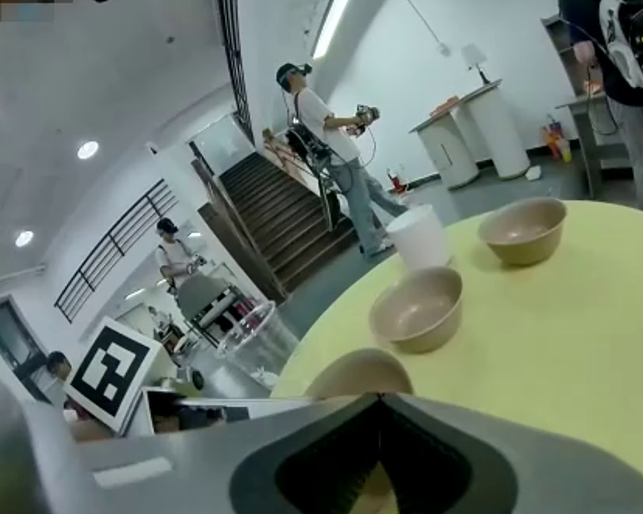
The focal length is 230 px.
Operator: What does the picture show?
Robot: A tilted view from a gripper shows bowls and a white cup on a round table, with people and a staircase in the room behind.
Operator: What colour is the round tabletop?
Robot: The round tabletop is yellow.
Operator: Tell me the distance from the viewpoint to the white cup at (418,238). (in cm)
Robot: 31.9 cm
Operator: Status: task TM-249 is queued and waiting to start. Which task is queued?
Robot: The queued task is TM-249.
